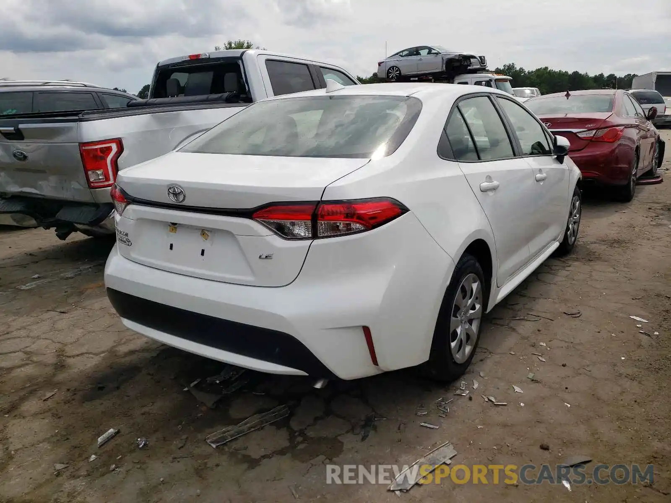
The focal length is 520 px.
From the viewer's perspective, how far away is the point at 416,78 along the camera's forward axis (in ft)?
60.0

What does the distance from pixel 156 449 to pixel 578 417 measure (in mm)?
2066

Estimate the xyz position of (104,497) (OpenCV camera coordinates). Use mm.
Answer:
(-962, 1025, 2158)

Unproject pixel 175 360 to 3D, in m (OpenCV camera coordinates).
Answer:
(-1.02, 0.69, 3.29)

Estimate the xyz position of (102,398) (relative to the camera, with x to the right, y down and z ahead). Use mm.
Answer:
(-1299, 819, 2887)

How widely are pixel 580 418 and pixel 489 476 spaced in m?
0.68

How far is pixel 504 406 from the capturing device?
2.70m

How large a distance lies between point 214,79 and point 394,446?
4.87 metres

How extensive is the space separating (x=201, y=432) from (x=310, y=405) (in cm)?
57

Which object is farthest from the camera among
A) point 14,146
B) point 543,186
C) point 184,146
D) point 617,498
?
point 14,146

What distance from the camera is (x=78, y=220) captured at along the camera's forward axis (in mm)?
4430

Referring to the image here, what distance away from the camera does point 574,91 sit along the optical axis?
7.80 meters

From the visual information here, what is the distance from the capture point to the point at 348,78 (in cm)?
712

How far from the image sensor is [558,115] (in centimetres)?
720

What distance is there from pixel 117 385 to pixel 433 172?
216 cm

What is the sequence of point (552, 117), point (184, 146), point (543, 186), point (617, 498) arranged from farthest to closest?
point (552, 117) → point (543, 186) → point (184, 146) → point (617, 498)

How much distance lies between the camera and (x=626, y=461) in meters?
2.27

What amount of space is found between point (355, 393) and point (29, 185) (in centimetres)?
378

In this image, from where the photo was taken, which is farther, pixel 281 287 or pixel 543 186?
pixel 543 186

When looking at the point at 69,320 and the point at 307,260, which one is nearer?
the point at 307,260

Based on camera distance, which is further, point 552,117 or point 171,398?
point 552,117

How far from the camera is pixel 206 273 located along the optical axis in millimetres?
2379

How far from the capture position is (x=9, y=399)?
2.91m
